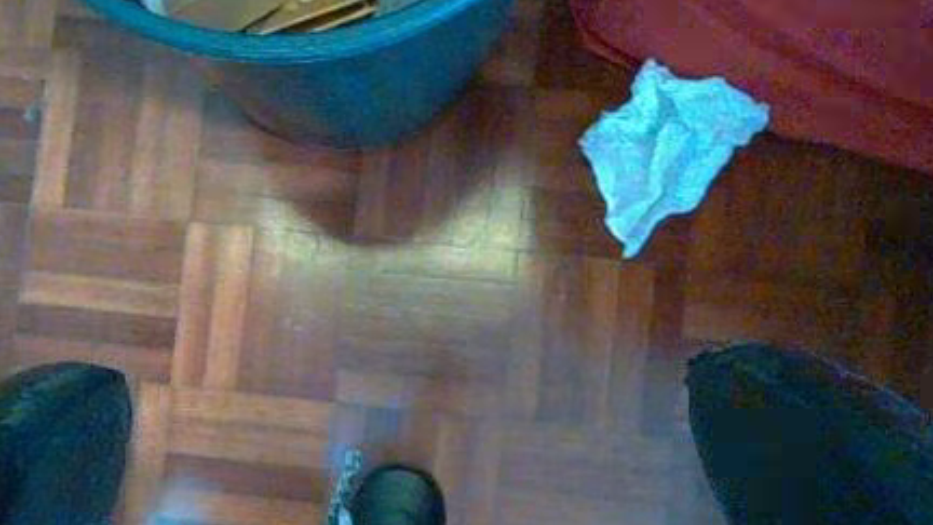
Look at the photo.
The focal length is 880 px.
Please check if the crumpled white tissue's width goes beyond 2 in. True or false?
true
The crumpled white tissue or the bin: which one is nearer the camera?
The bin sits closer.
